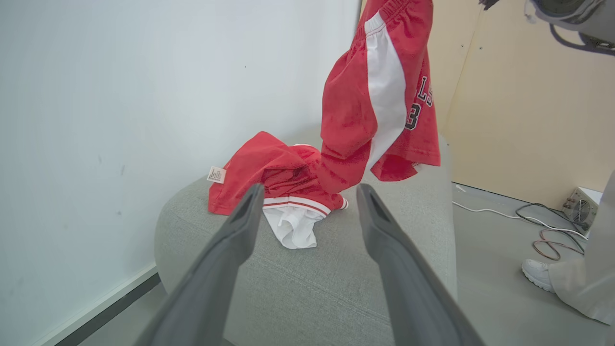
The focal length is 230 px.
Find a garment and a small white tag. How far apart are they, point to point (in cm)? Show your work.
Garment: pixel (272, 164), depth ≈ 38.5 cm
Small white tag: pixel (216, 176), depth ≈ 40.6 cm
Gap in the image plane ≈ 10.2 cm
Depth gap = 40.6 − 38.5 = 2.1 cm
Total distance = √(gap in the image plane² + depth gap²) = √(10.2² + 2.1²) = 10.4 cm
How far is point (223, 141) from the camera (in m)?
0.704
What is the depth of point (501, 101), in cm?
104.8
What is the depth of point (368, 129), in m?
0.226
